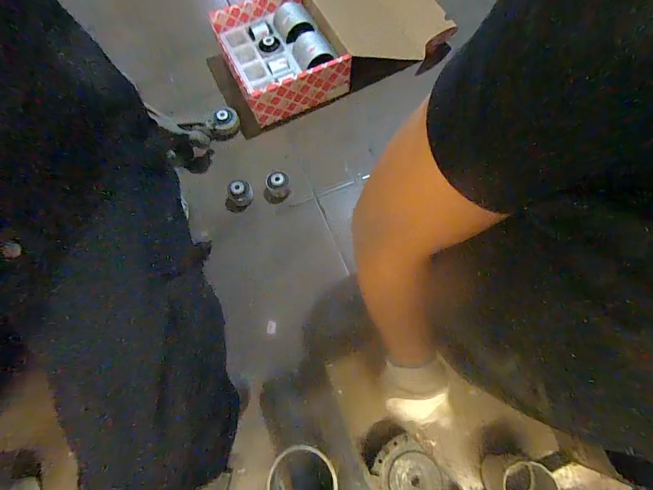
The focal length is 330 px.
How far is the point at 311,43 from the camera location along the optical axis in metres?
0.669

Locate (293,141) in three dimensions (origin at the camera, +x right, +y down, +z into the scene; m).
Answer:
(-0.076, -0.242, 0.763)

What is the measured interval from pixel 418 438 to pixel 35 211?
0.689m

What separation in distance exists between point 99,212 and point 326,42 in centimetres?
54.9

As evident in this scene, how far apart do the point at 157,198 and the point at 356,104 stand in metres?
0.472

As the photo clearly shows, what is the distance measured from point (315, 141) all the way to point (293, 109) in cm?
9.9

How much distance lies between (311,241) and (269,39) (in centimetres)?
45.5

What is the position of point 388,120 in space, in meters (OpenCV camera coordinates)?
(0.151, -0.303, 0.793)

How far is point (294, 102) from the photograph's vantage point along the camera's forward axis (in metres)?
0.691

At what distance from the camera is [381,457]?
0.478m

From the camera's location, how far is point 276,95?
0.663 m

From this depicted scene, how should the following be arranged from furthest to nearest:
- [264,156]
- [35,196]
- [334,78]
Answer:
1. [264,156]
2. [334,78]
3. [35,196]

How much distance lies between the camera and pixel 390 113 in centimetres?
78.3

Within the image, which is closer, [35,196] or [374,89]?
[35,196]

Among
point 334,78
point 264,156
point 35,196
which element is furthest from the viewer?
point 264,156

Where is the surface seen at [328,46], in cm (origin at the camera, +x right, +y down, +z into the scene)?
(0.4, -41.1, 67.7)

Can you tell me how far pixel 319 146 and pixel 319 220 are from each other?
9.73 inches

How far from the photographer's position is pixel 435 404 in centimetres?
43.7

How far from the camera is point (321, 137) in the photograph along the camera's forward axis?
0.780 metres

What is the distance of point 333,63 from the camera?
645 millimetres

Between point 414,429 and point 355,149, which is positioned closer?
point 414,429

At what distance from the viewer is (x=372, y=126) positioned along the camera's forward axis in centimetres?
79.5

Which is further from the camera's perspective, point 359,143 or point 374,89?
point 359,143
